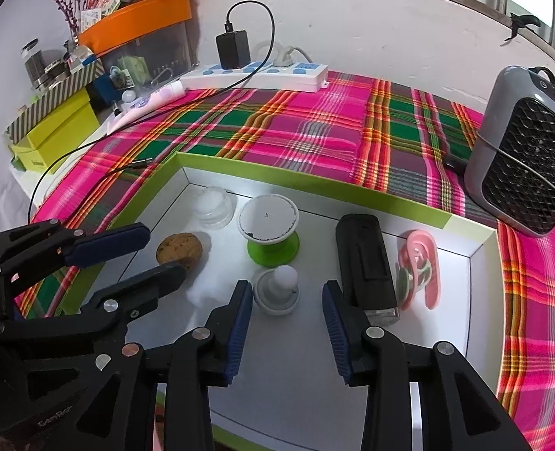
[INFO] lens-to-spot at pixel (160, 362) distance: 2.6 in.
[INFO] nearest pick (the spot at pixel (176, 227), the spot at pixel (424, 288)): The spot at pixel (424, 288).
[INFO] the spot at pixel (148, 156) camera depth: 9.4 in.
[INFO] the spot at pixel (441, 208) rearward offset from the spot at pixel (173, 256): 1.3 in.
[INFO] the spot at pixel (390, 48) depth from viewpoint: 12.5 in.
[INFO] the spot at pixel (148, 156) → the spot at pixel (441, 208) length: 11.7 in.
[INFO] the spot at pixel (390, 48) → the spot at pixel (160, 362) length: 20.2 in.
